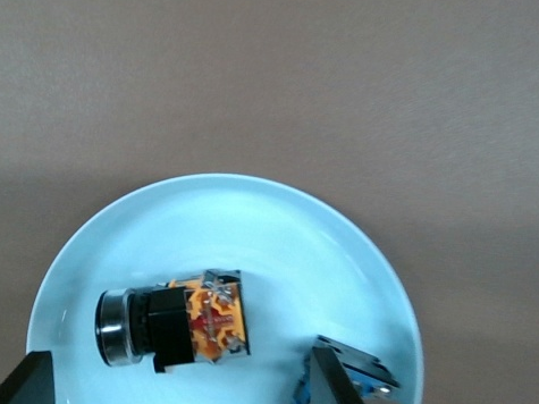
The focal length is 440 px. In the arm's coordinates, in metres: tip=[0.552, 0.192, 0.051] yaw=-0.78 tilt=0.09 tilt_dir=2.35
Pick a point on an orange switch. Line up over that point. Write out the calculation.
Orange switch: at (175, 321)
Spot straight below the gripper: (194, 331)
Error right in the image ≈ -0.008 m
Error up in the image ≈ 0.004 m
Image right, in the arm's axes = (cos(yaw), sin(yaw)) = (cos(-0.78), sin(-0.78)) = (0.711, -0.703)
Image up, in the arm's axes = (-sin(yaw), cos(yaw)) = (0.703, 0.711)
Move = error right × image right + error up × image up = -0.008 × (0.711, -0.703) + 0.004 × (0.703, 0.711) = (-0.003, 0.008) m
Target = tip + move = (0.552, 0.192) + (-0.003, 0.008) = (0.549, 0.200) m
Distance to move = √((-0.003)² + 0.008²) = 0.009 m
Lined up to begin with (within 0.02 m)? 0.009 < 0.02, so yes
